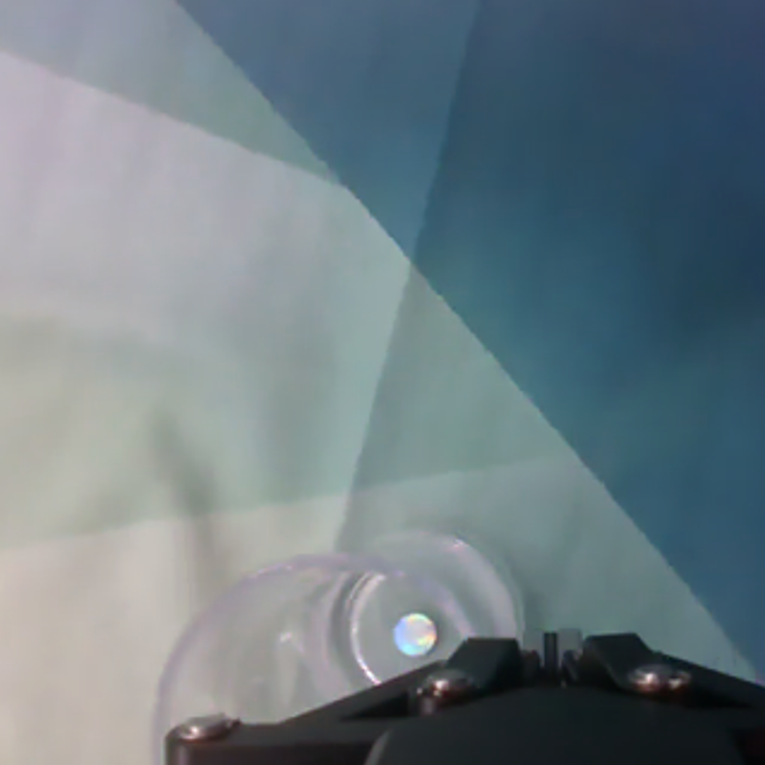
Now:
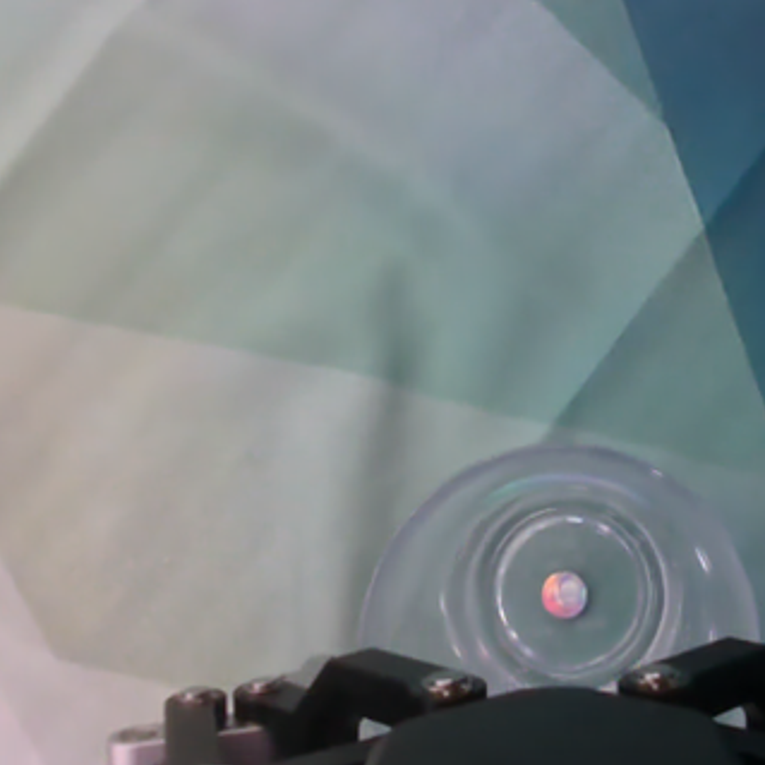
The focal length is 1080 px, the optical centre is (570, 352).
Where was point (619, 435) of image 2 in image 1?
[411, 476]
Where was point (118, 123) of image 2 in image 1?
out of view
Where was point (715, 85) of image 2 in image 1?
[371, 129]
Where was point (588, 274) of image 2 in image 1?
[328, 346]
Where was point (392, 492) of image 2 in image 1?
[235, 608]
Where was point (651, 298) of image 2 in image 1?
[390, 344]
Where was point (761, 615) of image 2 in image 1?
[593, 581]
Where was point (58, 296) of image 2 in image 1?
out of view
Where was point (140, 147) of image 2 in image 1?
out of view
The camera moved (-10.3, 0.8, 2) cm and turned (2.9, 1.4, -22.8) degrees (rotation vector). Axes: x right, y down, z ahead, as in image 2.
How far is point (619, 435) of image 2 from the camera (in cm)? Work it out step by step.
In image 1: (411, 476)
Lens distortion: small
Corrected for the turn = (411, 476) rotated by (-2.9, -1.4, 22.8) degrees = (337, 453)
Parallax in x = 337 − 619 = -282 px
Pixels from centre = 337 − 570 = -233 px
Depth = (focal length × move right − pixels from centre × move ahead) ÷ parallax = (1080 × (-10.3) − (-233) × 2) ÷ (-282) = (-11124 − (-466)) ÷ (-282) = -10658 ÷ (-282) = 37.8 cm
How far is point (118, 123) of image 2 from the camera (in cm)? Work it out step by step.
In image 1: out of view, so can't triangulate
Depth by eye ≈ 39.1 cm
